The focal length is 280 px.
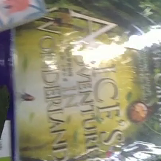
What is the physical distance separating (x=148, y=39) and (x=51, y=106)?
0.090m

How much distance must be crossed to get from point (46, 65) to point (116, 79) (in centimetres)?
5.4

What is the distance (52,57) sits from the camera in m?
0.207

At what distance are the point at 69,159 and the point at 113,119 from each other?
43 millimetres

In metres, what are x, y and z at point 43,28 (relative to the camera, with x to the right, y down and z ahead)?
(-0.026, -0.037, 0.203)

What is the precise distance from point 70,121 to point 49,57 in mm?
49

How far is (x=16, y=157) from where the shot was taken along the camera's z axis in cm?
19.6

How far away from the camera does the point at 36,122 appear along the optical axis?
0.689ft

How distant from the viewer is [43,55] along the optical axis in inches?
8.09

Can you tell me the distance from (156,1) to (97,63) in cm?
7.0

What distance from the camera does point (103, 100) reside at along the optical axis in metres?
0.218

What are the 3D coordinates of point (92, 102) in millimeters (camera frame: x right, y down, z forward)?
(9, 16, 217)

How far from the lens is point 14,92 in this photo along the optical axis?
197 millimetres

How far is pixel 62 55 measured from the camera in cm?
20.8

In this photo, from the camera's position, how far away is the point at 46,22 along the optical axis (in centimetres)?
20.3

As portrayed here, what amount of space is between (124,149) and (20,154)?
3.07 inches

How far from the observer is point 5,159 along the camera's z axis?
7.56 inches

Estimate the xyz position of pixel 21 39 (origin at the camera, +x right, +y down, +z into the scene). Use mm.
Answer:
(-41, -29, 201)
